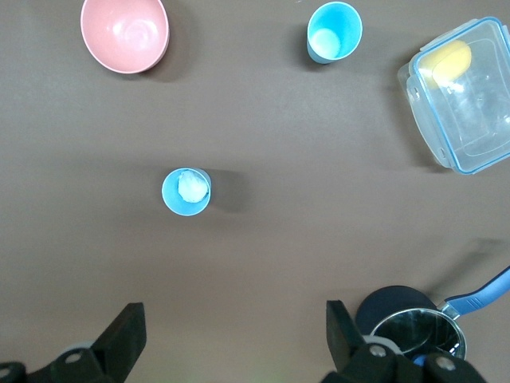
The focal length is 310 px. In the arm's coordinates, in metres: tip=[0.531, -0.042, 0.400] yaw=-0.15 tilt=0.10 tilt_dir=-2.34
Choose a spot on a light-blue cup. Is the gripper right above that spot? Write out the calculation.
Light-blue cup: pixel (183, 207)
Spot straight below the gripper: (261, 181)
Error right in the image ~ -0.136 m
Error up in the image ~ -0.039 m
Image right, in the arm's axes = (cos(yaw), sin(yaw)) = (cos(-0.15), sin(-0.15)) = (0.989, -0.149)
Image up, in the arm's axes = (-sin(yaw), cos(yaw)) = (0.149, 0.989)
Move = error right * image right + error up * image up = -0.136 * (0.989, -0.149) + (-0.039) * (0.149, 0.989) = (-0.140, -0.018) m
Target = tip + move = (0.531, -0.042) + (-0.140, -0.018) = (0.391, -0.060) m
Distance to move = sqrt((-0.140)**2 + (-0.018)**2) = 0.141 m
Lined up (within 0.02 m)? 0.141 >= 0.02, so no
